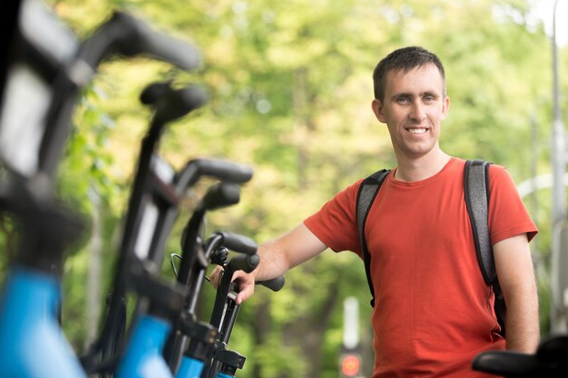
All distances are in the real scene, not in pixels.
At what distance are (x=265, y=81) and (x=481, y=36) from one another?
14.9 ft

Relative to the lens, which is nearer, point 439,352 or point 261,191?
point 439,352

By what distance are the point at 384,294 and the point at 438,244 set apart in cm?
25

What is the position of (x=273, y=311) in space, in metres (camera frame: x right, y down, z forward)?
(-0.20, 2.40, 21.97)

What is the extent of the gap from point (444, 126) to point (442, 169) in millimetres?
19076

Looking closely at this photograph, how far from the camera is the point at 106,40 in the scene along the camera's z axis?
1.87 meters

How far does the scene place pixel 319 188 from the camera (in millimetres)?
22000

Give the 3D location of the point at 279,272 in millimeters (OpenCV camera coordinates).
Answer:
(-16, 301, 4016)

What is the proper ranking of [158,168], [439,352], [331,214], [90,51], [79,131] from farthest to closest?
[79,131]
[331,214]
[439,352]
[158,168]
[90,51]

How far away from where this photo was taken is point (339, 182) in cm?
2250

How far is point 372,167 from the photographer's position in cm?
2273

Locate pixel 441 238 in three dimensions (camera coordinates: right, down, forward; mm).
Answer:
(498, 155, 3532)

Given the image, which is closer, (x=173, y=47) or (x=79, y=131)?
(x=173, y=47)

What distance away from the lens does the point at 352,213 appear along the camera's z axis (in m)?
4.03

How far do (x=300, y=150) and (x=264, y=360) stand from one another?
4241mm

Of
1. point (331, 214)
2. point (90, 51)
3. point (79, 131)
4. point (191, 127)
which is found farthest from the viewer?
point (191, 127)

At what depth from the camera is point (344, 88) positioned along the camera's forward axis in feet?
71.2

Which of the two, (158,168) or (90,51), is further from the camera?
(158,168)

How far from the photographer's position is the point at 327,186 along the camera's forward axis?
22.2 metres

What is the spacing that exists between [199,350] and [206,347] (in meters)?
0.02

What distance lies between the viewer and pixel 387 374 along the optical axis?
354 centimetres

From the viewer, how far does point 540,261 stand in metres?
24.0

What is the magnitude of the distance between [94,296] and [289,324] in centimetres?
421
